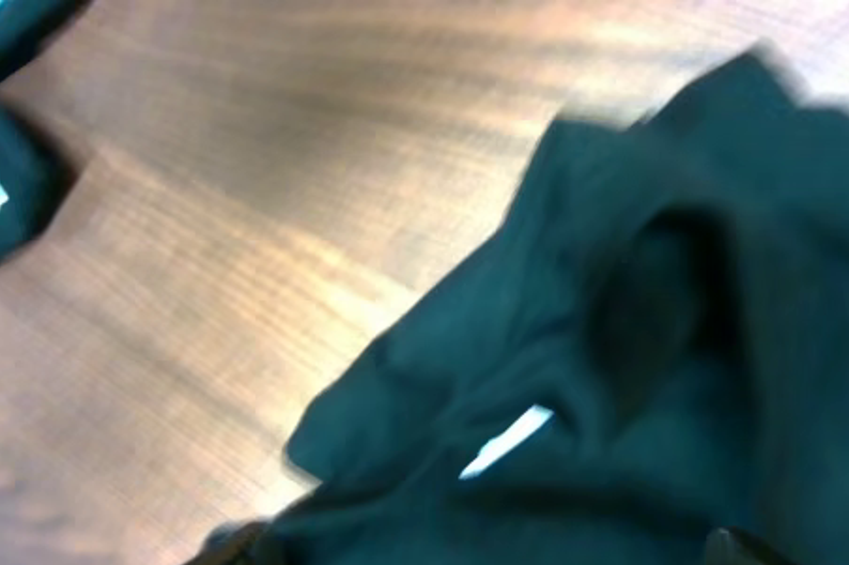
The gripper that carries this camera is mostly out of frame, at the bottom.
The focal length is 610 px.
How much left-right adjustment before the fingers are lined up with the small white tag at (540,413)? In mm, please. No need to be exact. -> right: 16
What distance separates the small white tag at (540,413) from the camera? In mm, please. No need to be exact. Just the number. -> 210
